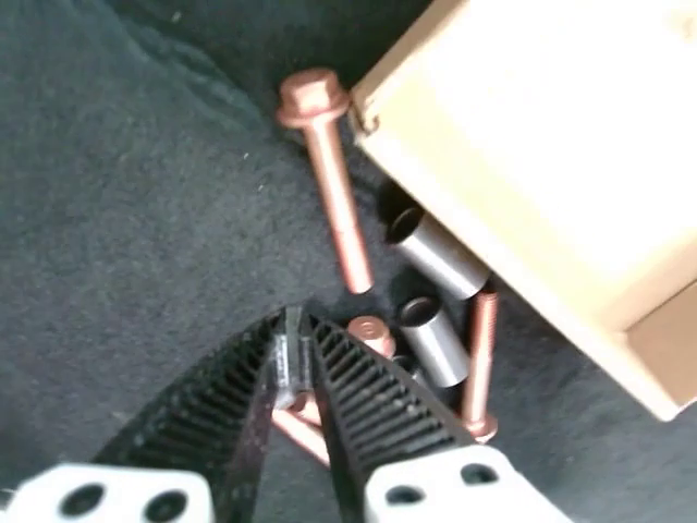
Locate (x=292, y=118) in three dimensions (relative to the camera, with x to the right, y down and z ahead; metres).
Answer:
(-0.016, -0.042, 0.144)

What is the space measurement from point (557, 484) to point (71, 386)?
0.225 meters

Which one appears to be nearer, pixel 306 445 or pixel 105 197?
pixel 105 197

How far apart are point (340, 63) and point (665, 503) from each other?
0.267 m

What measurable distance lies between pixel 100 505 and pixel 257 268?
11.4 centimetres

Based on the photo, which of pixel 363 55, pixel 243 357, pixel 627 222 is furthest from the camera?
pixel 627 222

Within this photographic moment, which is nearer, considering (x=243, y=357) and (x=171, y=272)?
(x=243, y=357)

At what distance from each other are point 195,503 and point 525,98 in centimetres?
14.4

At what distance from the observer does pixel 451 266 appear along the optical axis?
0.553 feet

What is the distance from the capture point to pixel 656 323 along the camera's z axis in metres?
0.193

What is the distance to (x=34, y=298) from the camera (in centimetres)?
18.2

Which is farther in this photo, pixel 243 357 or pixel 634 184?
pixel 634 184

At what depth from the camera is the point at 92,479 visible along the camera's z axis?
2.88 inches

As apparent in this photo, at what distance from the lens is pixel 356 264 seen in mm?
170

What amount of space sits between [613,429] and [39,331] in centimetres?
24.6

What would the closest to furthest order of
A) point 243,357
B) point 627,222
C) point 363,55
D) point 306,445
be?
point 243,357, point 363,55, point 627,222, point 306,445

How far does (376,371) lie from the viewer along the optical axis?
0.349 ft

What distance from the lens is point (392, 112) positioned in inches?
6.13

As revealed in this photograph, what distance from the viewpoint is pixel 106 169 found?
161 mm

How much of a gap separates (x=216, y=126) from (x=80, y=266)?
0.238 feet

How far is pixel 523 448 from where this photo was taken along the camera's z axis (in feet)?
0.746

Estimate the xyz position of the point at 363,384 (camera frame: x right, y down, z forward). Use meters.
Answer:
(0.003, 0.025, 0.103)

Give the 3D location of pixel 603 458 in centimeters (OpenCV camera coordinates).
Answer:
(12.1, 9.2, 23.2)
